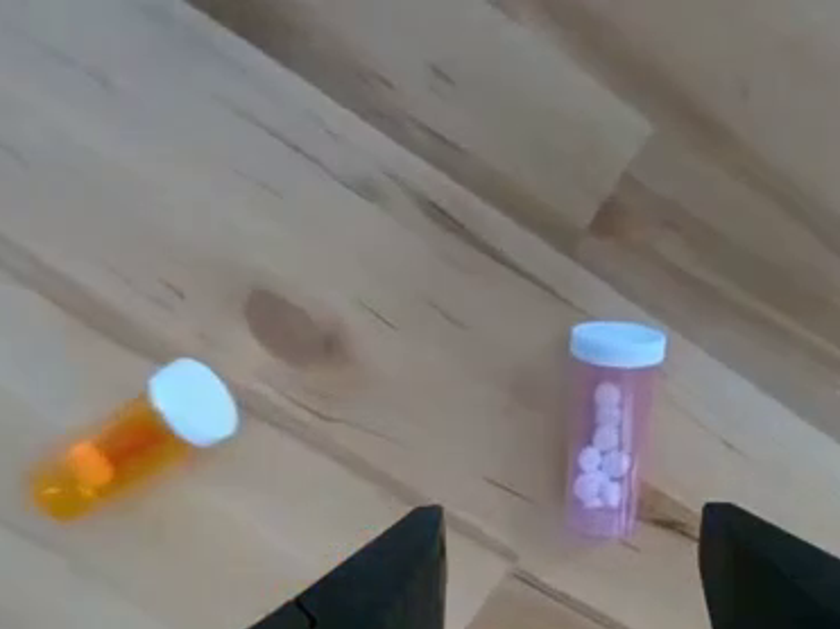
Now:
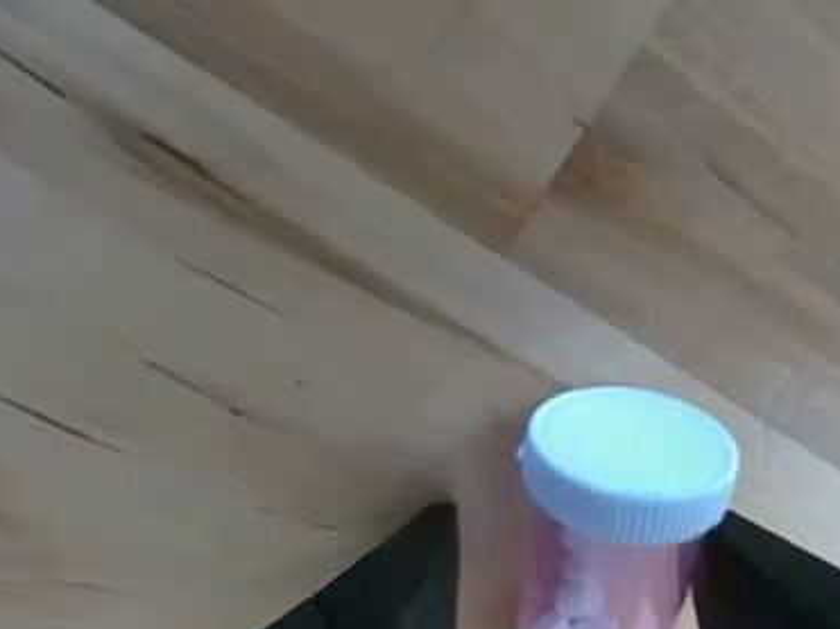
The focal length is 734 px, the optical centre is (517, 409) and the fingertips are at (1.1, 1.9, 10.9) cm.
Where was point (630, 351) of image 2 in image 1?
[624, 303]
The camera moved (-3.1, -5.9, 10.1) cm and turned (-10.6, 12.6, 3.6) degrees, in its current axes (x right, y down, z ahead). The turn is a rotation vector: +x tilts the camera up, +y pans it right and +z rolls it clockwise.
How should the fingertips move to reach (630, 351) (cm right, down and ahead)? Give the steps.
In image 1: (624, 303)
Lens distortion: small
With the camera's turn undone = (624, 303) rotated by (10.6, -12.6, -3.6) degrees = (451, 158)
Parallax in y = 158 - 351 = -193 px
Pixels from centre = 158 - 409 = -251 px
Depth = (focal length × move down - pixels from centre × move ahead) / parallax = (734 × (-5.9) - (-251) × 10.1) / (-193) = (-4330.6 - (-2535.1)) / (-193) = -1795.5 / (-193) = 9.3 cm
Right of the camera = (x - centre x) × depth / focal length = (630 - 517) × 9.3 / 734 = 1.4 cm
Down from the camera = (y - centre y) × depth / focal length = (351 - 409) × 9.3 / 734 = -0.7 cm
Offset = (right, down, depth) - fingertips = (1.4, -0.7, 9.3) - (1.1, 1.9, 10.9) = (0.3, -2.6, -1.6) cm
Between the fingers? no
